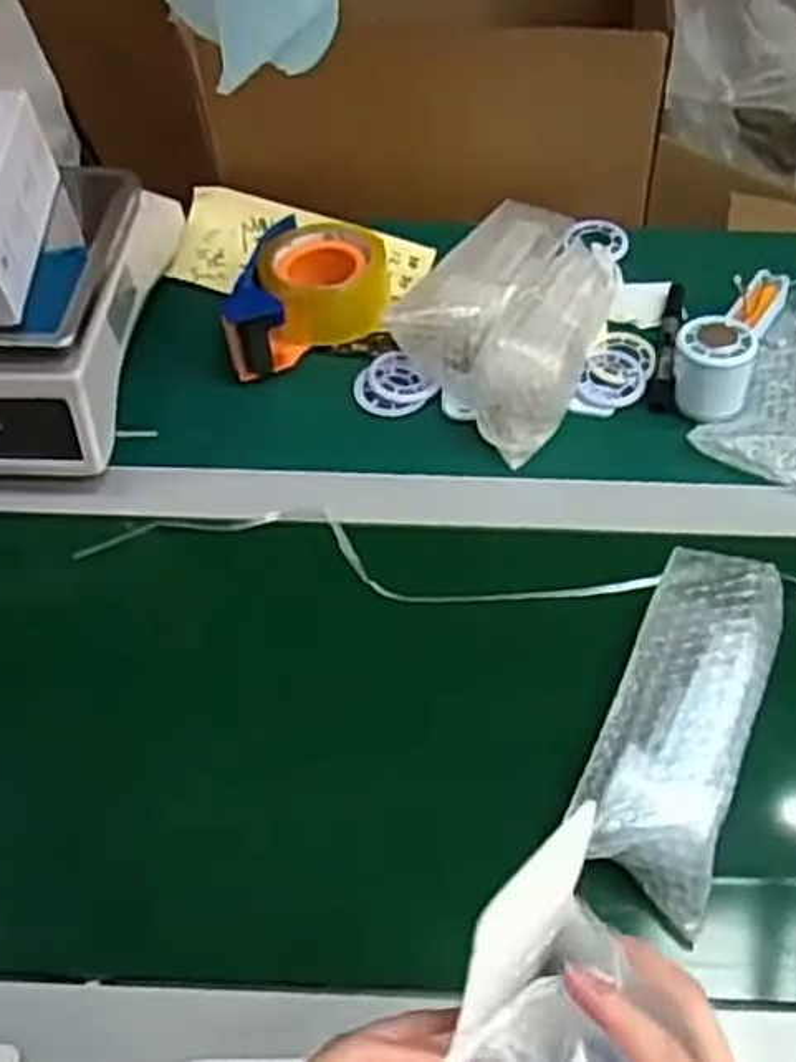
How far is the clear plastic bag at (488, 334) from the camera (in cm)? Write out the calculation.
Endpoints: (419, 370), (573, 221)
True size: about 16.5 cm
Size in the image = sqrt((573 - 419)^2 + (370 - 221)^2) = 214 px
Focal length: about 1030 px
Distance = focal length * true size / size in the image = 1030 * 16.5 / 214 = 79.4 cm
